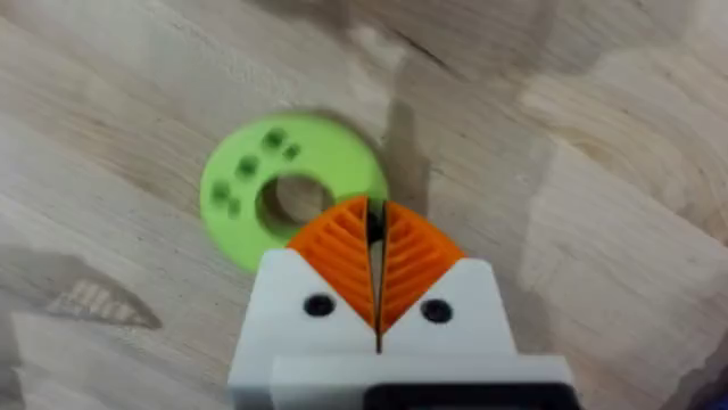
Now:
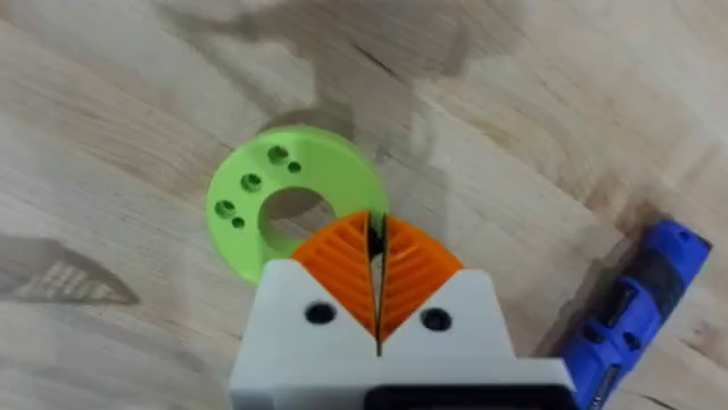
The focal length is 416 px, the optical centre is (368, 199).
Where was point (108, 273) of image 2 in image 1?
[129, 294]
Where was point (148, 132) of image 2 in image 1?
[159, 143]
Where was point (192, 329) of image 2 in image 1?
[217, 359]
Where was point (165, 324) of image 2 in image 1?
[188, 351]
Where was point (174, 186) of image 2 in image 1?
[190, 203]
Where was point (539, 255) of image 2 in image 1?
[651, 307]
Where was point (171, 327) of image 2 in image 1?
[194, 355]
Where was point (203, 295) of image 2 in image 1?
[226, 324]
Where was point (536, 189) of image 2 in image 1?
[649, 219]
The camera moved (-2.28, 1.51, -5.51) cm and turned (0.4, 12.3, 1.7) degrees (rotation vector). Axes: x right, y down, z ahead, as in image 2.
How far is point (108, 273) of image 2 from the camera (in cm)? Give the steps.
Same point in image 1: (129, 294)
Lens distortion: small
Corrected for the turn = (129, 294) rotated by (-0.4, -12.3, -1.7) degrees = (-6, 323)
Disparity in x = -6 - 108 = -114 px
Pixels from centre = -6 - 368 = -374 px
Depth = (focal length × move right - pixels from centre × move ahead) / disparity = (416 × (-2.28) - (-374) × (-5.51)) / (-114) = (-948.48 - 2060.74) / (-114) = -3009.22 / (-114) = 26.4 cm
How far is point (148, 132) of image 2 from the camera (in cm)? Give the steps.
Same point in image 1: (159, 143)
Lens distortion: small
Corrected for the turn = (159, 143) rotated by (-0.4, -12.3, -1.7) degrees = (30, 146)
Disparity in x = 30 - 148 = -118 px
Pixels from centre = 30 - 368 = -338 px
Depth = (focal length × move right - pixels from centre × move ahead) / disparity = (416 × (-2.28) - (-338) × (-5.51)) / (-118) = (-948.48 - 1862.38) / (-118) = -2810.86 / (-118) = 23.8 cm
